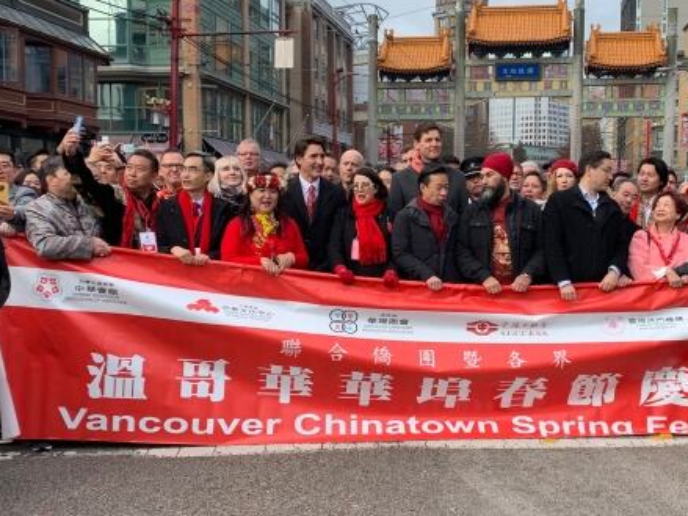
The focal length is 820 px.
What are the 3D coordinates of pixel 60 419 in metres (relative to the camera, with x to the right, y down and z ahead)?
(-1.85, 1.06, 5.53)

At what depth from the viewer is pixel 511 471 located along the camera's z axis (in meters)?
4.88

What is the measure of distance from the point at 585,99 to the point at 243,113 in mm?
22303

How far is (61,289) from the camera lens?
5.59 metres

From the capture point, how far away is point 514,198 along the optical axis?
244 inches

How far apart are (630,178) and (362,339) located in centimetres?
343

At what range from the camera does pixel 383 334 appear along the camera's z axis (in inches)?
222

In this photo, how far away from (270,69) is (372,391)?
1939 inches

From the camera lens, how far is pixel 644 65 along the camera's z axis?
31.1m

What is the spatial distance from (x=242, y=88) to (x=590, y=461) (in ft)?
141

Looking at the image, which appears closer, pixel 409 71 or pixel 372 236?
pixel 372 236

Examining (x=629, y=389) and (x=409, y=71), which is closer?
(x=629, y=389)

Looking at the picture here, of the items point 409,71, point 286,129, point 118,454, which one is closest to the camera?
point 118,454

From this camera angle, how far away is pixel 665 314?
5.71 meters

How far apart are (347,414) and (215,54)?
1545 inches

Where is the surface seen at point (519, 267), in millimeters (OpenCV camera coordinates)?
(1327, 71, 6078)

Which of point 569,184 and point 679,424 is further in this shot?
point 569,184

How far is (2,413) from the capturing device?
5.55 metres

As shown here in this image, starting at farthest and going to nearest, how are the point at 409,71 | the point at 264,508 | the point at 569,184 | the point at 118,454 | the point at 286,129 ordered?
1. the point at 286,129
2. the point at 409,71
3. the point at 569,184
4. the point at 118,454
5. the point at 264,508

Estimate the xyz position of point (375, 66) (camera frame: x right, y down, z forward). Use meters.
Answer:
(1.23, -7.29, 31.37)

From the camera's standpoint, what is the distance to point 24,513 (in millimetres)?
4400

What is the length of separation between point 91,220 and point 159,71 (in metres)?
35.2

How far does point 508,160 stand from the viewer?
20.9 feet
